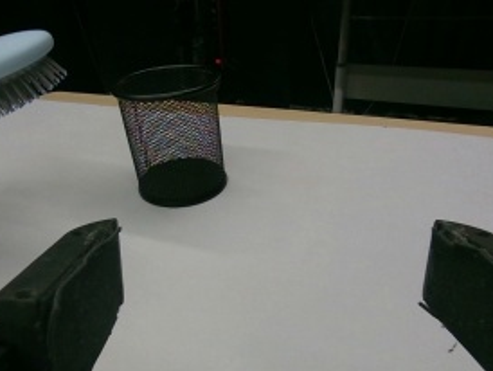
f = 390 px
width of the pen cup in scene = 7.5 cm.
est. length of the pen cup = 12.3 cm.
